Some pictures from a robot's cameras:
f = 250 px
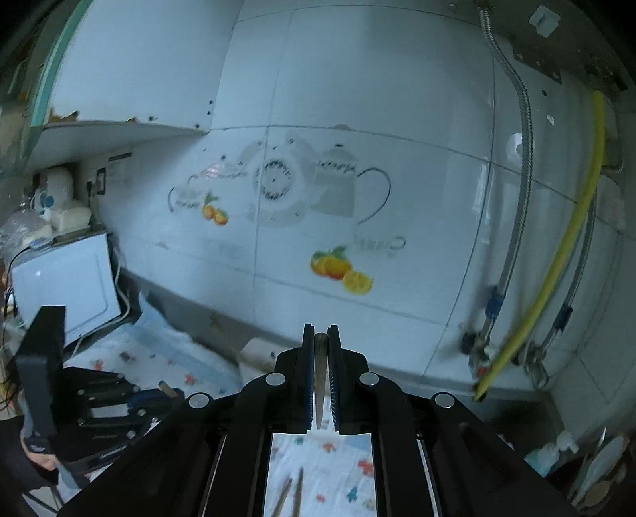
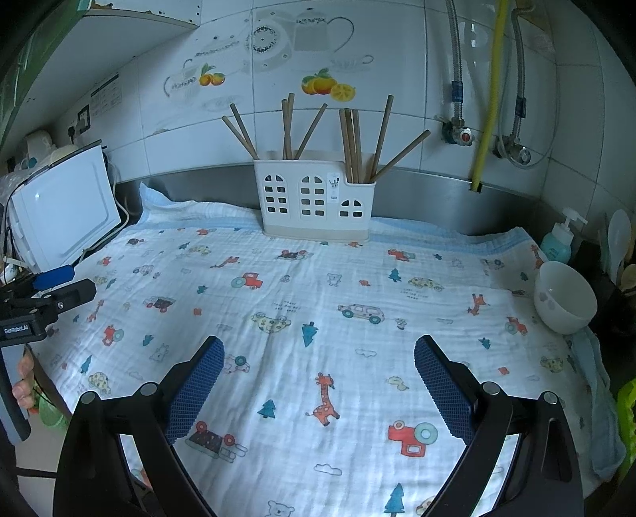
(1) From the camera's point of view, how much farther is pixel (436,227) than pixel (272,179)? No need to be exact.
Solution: approx. 3 inches
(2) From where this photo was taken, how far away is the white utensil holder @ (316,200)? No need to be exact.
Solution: approx. 15 inches
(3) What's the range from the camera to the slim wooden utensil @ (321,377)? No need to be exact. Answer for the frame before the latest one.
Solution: approx. 4 inches
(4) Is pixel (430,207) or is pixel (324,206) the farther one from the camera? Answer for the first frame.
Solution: pixel (324,206)
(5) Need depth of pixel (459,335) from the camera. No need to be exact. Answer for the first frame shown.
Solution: approx. 13 inches
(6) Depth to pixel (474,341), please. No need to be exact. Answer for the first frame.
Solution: approx. 12 inches
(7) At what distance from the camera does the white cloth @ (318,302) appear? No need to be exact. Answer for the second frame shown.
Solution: approx. 12 inches
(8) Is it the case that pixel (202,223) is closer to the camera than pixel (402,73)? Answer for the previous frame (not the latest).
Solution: no
